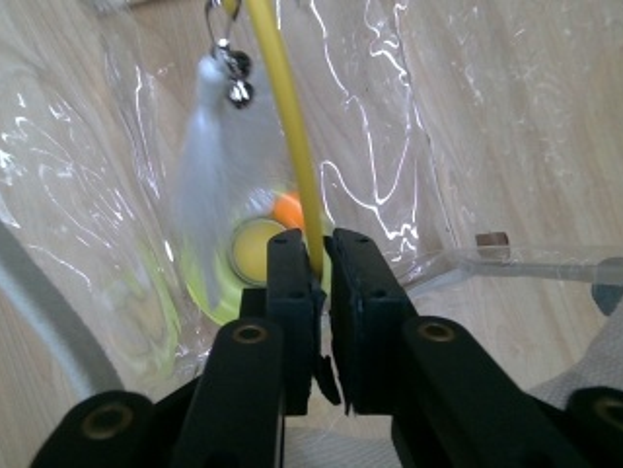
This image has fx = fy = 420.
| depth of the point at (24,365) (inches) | 9.7 |
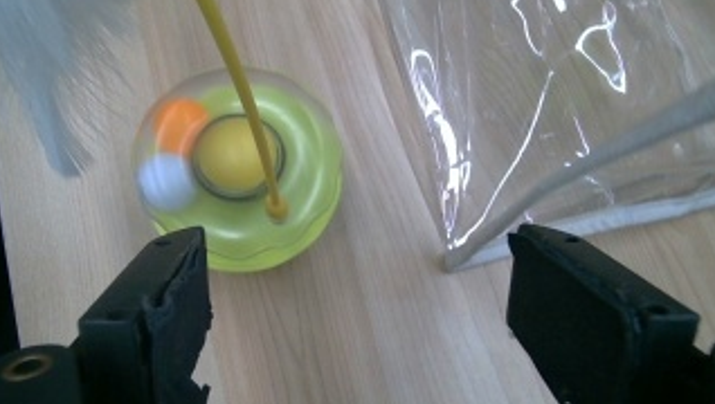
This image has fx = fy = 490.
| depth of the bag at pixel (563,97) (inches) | 12.0 |
